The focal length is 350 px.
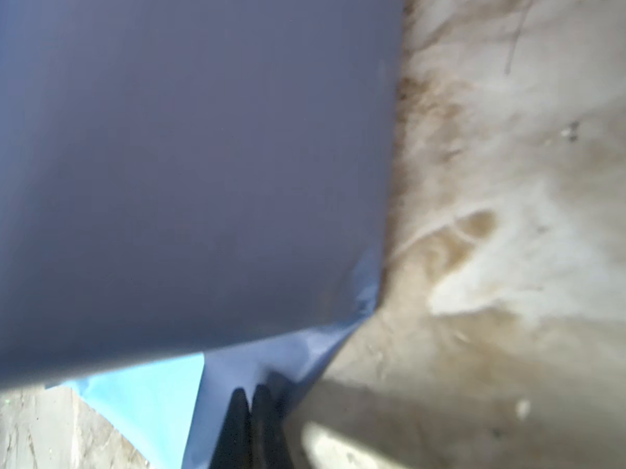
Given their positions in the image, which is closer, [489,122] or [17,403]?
[489,122]

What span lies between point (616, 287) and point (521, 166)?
2.2cm

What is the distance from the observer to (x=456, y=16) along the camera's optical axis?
0.268ft

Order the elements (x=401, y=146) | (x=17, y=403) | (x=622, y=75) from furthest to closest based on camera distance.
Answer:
(x=17, y=403), (x=401, y=146), (x=622, y=75)

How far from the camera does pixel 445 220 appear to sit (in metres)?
0.079

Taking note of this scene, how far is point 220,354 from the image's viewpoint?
0.111 meters

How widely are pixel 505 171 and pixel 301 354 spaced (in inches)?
2.35

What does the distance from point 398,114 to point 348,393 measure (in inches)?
2.47

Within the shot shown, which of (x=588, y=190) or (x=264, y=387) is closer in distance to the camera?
(x=588, y=190)

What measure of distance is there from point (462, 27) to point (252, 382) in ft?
0.323

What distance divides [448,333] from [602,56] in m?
0.052

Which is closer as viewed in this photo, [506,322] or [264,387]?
[506,322]

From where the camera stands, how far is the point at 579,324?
0.065m

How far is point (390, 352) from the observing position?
0.270 ft

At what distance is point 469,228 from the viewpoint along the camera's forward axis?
76 mm

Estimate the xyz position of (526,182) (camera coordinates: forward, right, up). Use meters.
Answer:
(0.071, 0.038, 0.009)

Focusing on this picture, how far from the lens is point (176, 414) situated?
0.396ft

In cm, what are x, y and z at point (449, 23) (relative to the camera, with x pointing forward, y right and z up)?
(8.2, 3.0, 4.5)

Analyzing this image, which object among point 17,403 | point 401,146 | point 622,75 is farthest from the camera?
point 17,403

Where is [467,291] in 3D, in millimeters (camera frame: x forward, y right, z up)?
(75, 29, -10)

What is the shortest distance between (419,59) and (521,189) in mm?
36

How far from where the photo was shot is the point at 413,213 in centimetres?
8.2

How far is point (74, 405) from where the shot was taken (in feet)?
0.588
